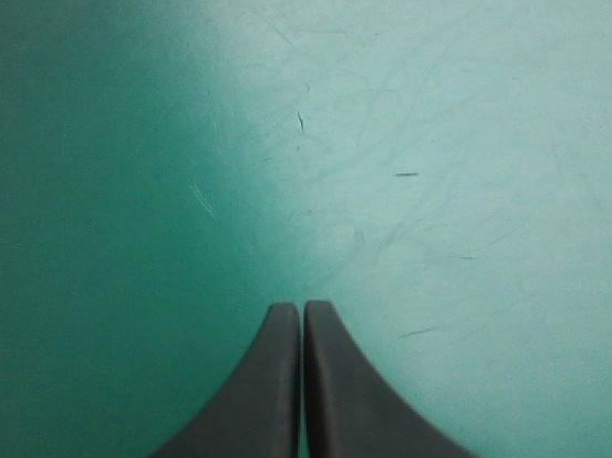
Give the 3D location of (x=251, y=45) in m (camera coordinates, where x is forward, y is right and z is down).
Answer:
(0.234, -0.024, -0.080)

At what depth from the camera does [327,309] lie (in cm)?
11.3

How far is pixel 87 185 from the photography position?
0.226 meters

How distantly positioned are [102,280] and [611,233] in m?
0.194

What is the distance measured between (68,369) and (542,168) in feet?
0.647

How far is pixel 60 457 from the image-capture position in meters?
0.205

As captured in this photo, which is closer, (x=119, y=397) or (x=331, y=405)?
(x=331, y=405)

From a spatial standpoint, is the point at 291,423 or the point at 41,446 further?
the point at 41,446

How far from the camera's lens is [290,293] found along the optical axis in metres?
0.210

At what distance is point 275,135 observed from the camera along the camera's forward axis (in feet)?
0.735

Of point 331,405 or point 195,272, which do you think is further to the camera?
point 195,272

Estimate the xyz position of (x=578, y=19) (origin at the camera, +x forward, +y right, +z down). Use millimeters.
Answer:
(223, 112, -87)

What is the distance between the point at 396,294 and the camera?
0.207m

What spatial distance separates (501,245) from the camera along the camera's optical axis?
8.16 inches

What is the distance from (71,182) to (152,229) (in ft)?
0.136

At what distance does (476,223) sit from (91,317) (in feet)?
0.501

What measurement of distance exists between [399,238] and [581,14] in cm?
12.1

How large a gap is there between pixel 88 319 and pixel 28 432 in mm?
45

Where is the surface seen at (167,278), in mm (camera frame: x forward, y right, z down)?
(214, -54, 19)

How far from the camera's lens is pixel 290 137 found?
0.733ft

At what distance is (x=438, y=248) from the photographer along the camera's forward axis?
8.22 inches
